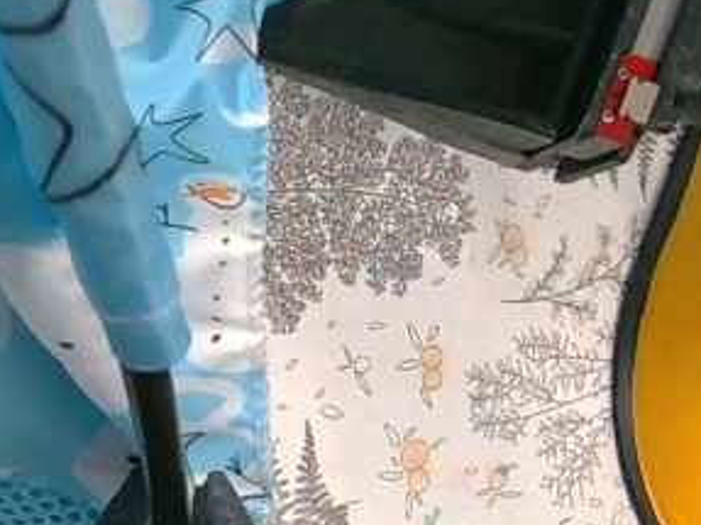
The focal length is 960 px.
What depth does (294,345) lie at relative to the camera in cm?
32.5

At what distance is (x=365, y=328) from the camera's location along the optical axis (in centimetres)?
34.3

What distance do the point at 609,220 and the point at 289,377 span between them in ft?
0.550

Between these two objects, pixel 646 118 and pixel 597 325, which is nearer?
pixel 646 118

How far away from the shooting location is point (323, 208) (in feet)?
1.098

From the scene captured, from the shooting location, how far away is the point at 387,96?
0.252 metres

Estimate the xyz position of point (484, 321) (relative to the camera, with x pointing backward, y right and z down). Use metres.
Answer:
(-0.376, 0.050, 0.023)

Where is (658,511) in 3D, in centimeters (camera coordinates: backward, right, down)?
(-42.4, 13.1, 10.8)

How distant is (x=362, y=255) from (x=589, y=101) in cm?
12.4

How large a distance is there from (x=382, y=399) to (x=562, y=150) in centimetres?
12.8

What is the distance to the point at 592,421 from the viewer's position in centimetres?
40.8

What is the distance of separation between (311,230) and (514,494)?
0.451 ft

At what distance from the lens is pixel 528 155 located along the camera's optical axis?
0.868 ft

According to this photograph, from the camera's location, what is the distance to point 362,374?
1.118 feet

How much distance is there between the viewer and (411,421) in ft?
1.157

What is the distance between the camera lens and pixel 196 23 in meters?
0.263

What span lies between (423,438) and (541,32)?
0.162 metres

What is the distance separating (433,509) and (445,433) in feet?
0.094

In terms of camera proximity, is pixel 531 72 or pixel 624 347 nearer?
pixel 531 72

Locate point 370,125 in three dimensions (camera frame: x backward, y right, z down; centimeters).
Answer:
(-34.8, 0.6, -4.7)
